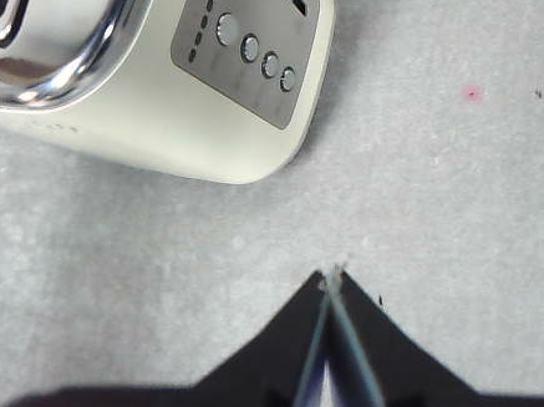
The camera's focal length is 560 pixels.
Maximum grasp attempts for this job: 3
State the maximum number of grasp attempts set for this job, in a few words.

3 grasp attempts

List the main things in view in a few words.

Toaster-like appliance, gripper, grey surface

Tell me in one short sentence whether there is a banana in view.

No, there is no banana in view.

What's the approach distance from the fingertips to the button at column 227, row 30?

Roughly 14.2 centimetres

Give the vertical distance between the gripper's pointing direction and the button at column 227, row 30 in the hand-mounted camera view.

4.1 centimetres up

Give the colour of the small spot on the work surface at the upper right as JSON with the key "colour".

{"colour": "pink"}

